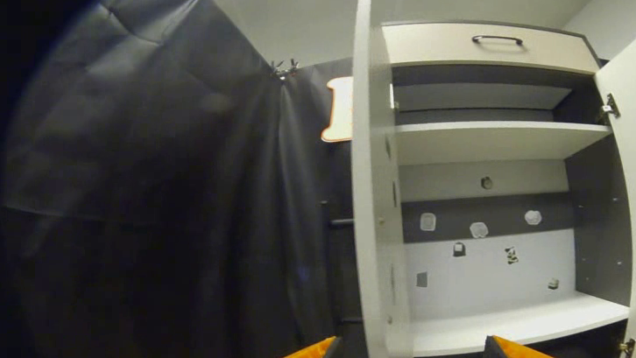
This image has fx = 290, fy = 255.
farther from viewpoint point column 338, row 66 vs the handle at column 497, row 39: Point column 338, row 66
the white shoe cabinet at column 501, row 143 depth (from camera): 0.168 metres
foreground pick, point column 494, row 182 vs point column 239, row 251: Point column 494, row 182
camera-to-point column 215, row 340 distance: 0.191 metres
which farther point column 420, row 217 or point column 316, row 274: Point column 316, row 274
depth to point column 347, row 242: 0.304 metres
